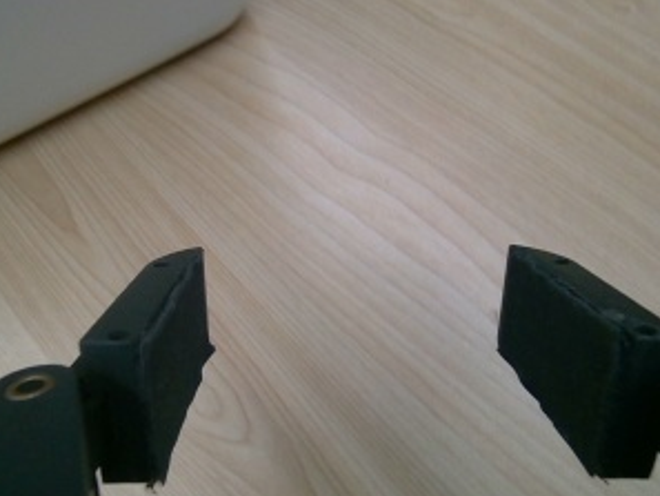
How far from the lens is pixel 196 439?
0.578 feet

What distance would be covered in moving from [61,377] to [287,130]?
0.606ft

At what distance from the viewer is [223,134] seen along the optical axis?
23.1 centimetres

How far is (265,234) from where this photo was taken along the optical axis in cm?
21.0

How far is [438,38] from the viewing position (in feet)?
0.860

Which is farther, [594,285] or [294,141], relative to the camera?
[294,141]

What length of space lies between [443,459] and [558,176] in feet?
0.450

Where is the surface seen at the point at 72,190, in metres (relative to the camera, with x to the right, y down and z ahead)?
(-0.118, -0.026, 0.216)

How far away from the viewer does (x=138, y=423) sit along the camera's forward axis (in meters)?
0.068

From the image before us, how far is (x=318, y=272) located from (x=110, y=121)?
0.425ft

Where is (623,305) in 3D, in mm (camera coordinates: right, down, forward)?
(45, 9, 76)

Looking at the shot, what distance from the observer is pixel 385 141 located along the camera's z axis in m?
0.233

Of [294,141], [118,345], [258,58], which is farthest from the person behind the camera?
[258,58]

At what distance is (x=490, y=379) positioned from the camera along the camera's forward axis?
0.188 meters

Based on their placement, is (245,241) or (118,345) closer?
(118,345)

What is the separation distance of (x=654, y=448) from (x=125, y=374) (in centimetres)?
7.8

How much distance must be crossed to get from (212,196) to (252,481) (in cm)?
11.9

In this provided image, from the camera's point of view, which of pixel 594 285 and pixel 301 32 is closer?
pixel 594 285

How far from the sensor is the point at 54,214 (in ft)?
0.691

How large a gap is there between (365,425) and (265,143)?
13.4 cm

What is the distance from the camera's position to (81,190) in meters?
0.216

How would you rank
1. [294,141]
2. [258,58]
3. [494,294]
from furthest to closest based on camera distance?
[258,58]
[294,141]
[494,294]

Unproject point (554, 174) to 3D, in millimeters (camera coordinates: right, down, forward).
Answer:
(104, -34, 228)
